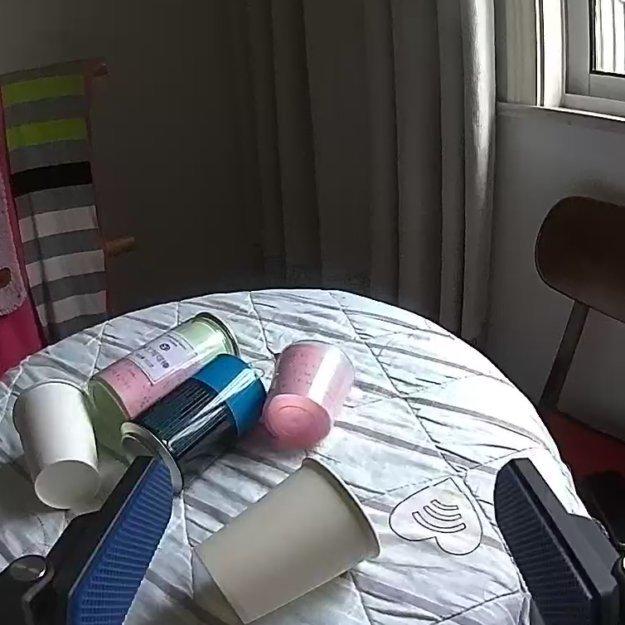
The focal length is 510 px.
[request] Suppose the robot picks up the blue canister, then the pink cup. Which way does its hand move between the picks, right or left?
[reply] Right.
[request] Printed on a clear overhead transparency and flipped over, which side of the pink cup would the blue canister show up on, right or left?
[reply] Right.
